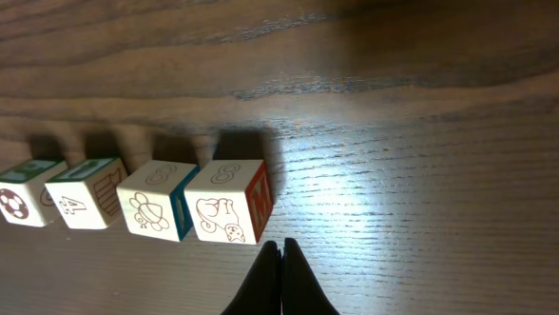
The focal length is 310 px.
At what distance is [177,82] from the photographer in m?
0.148

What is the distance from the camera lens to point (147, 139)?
0.168 m

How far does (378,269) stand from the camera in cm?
16.9

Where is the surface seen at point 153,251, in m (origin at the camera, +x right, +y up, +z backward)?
(-0.087, -0.065, -0.211)

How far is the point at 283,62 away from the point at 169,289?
0.187 metres

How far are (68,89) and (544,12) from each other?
0.215m

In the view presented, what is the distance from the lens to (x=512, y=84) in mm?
114

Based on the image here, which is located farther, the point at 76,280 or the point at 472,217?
the point at 76,280

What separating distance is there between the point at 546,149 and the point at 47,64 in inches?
9.40

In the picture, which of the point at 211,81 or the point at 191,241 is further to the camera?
the point at 191,241

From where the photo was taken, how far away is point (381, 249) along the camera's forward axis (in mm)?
162

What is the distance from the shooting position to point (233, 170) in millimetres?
147

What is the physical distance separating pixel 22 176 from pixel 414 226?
21.8cm

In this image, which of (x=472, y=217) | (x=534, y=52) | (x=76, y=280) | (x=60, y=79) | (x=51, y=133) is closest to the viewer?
(x=534, y=52)

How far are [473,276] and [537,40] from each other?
11.2 centimetres

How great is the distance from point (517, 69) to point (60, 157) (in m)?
0.242

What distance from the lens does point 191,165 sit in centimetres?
16.5

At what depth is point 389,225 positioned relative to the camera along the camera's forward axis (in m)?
0.154

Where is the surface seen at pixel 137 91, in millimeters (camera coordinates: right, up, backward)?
(-73, 34, -156)

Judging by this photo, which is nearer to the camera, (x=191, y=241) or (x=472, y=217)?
(x=472, y=217)

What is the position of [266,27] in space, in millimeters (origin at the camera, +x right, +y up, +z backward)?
(-5, 54, -126)

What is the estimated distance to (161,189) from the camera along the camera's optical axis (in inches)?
5.73

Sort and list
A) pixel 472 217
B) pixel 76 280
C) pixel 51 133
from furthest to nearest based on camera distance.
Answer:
pixel 76 280, pixel 51 133, pixel 472 217
